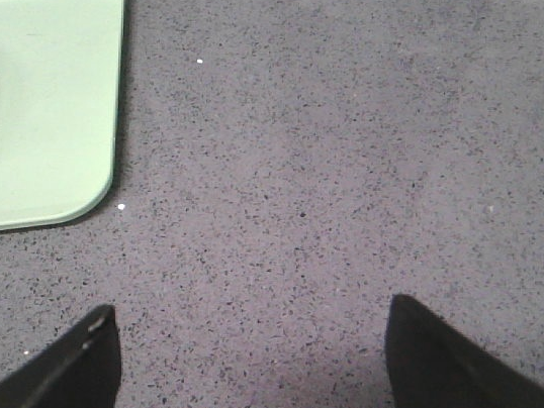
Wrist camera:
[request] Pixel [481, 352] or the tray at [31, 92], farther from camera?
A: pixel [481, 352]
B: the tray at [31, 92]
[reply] B: the tray at [31, 92]
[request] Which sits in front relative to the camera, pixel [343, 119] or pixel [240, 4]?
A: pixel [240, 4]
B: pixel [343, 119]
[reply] B: pixel [343, 119]
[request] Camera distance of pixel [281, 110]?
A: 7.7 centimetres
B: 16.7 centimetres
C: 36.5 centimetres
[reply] C: 36.5 centimetres
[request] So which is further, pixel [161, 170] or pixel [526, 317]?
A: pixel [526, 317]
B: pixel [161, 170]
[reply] B: pixel [161, 170]
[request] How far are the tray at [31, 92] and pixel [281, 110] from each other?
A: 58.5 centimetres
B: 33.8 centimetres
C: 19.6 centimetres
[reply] C: 19.6 centimetres
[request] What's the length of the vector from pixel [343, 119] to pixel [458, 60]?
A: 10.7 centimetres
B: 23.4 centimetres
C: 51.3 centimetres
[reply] A: 10.7 centimetres
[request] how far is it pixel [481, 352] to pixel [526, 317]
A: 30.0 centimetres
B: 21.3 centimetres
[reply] B: 21.3 centimetres
